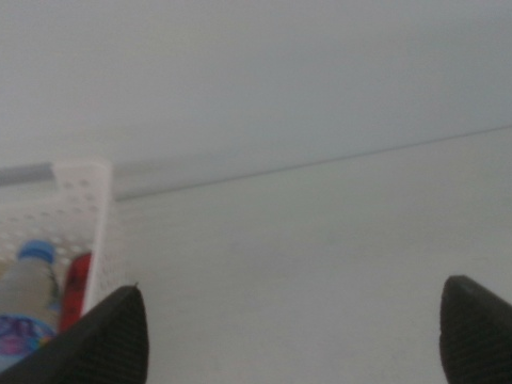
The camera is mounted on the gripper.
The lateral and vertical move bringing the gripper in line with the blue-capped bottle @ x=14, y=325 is twenty-one centimetres to the left and sixteen centimetres down.
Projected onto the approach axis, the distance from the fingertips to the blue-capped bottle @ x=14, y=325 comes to twenty-one centimetres.
